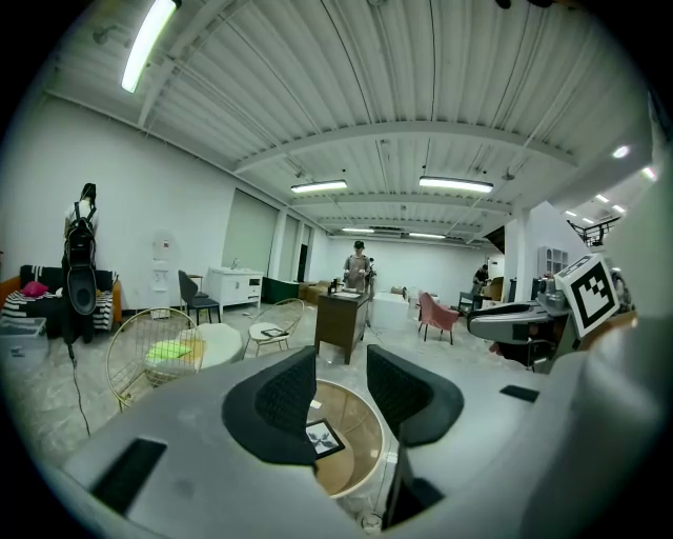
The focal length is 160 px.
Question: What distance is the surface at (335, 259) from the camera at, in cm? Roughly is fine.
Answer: 521 cm

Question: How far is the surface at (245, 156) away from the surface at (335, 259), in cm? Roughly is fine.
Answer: 376 cm

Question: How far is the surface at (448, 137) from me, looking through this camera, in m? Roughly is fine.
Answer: 1.23 m

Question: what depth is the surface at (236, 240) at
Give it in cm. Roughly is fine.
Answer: 313 cm

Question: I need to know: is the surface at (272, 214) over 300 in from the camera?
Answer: no

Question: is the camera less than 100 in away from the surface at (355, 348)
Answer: yes

